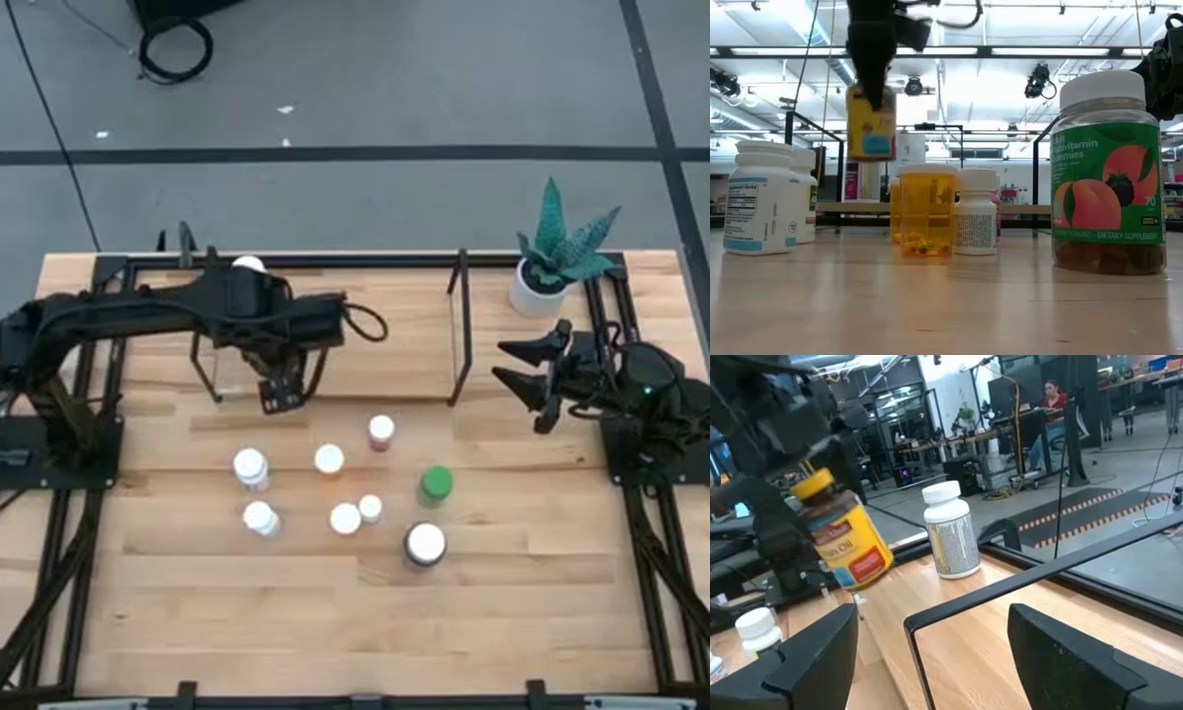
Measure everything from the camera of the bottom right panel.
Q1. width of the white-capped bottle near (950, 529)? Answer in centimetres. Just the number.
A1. 6.2

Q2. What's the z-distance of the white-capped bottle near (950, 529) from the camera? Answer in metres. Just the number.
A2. 0.489

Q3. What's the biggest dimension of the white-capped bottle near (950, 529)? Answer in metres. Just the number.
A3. 0.136

